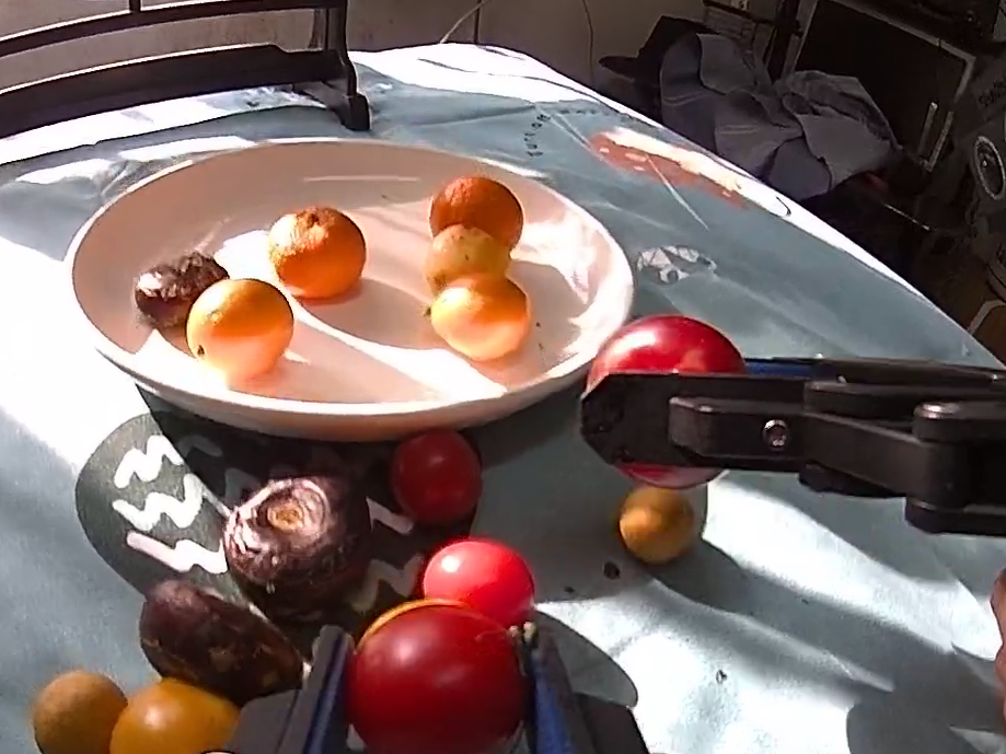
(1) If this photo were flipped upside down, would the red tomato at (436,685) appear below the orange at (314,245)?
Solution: no
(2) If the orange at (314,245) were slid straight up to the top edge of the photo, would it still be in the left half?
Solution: yes
